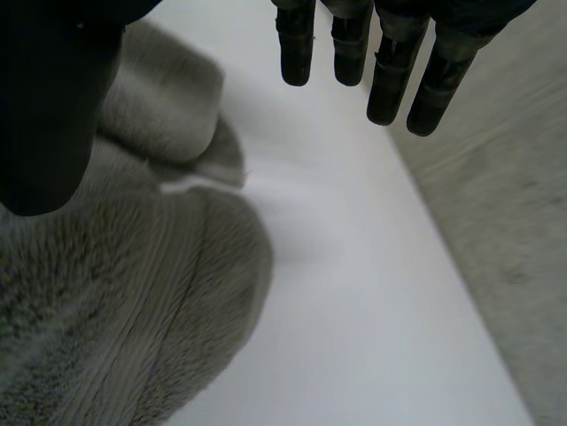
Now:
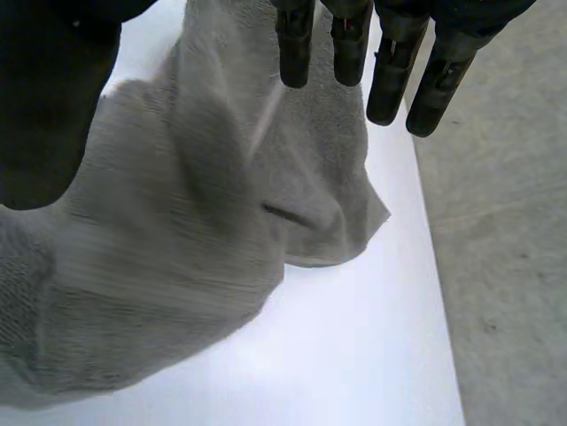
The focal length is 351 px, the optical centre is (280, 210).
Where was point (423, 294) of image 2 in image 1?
[430, 263]
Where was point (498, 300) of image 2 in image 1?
[516, 243]
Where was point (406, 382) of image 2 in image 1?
[444, 382]
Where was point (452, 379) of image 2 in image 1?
[490, 348]
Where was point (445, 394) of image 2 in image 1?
[489, 371]
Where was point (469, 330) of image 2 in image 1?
[492, 286]
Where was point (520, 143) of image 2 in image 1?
[488, 54]
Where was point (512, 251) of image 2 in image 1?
[516, 182]
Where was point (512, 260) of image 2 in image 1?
[519, 192]
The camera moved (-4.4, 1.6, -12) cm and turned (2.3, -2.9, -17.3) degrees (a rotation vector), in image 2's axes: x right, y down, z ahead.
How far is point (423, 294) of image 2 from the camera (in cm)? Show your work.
Match in image 1: (430, 263)
Lens distortion: small
Without the rotation = (430, 263) rotated by (-2.3, 2.9, 17.3) degrees = (427, 325)
Shift in y = 325 - 294 = 31 px
Pixels from centre = 325 - 210 = 115 px
Depth = (focal length * move down - pixels from centre * move ahead) / shift = (351 * 1.6 - 115 * (-12)) / 31 = (561.6 - (-1380)) / 31 = 1941.6 / 31 = 62.6 cm
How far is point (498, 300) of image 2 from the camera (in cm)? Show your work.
Match in image 1: (516, 243)
Lens distortion: small
Without the rotation = (516, 243) rotated by (-2.3, 2.9, 17.3) degrees = (521, 333)
Shift in y = 333 - 300 = 33 px
Pixels from centre = 333 - 210 = 123 px
Depth = (focal length * move down - pixels from centre * move ahead) / shift = (351 * 1.6 - 123 * (-12)) / 33 = (561.6 - (-1476)) / 33 = 2037.6 / 33 = 61.7 cm
